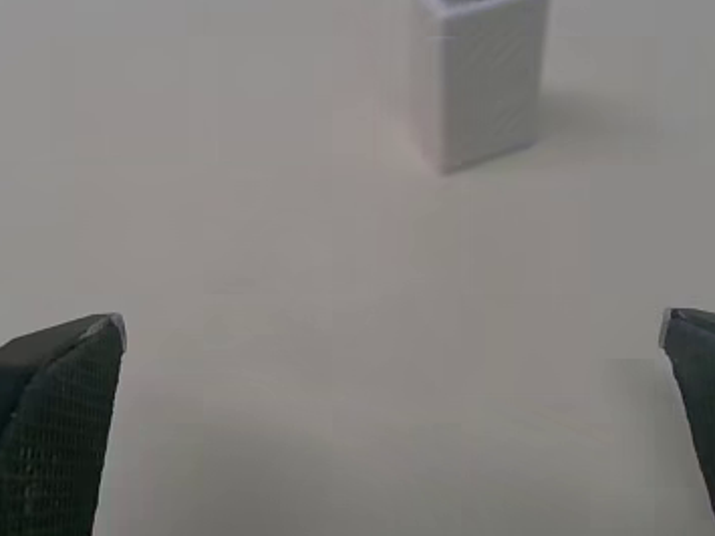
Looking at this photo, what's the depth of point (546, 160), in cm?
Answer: 15.1 cm
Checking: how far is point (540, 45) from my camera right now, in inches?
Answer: 5.4 in
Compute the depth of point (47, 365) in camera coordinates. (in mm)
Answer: 77 mm
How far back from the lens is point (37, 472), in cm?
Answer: 7.0 cm
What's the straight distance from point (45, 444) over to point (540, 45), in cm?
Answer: 10.4 cm
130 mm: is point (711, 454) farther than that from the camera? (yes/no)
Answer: No
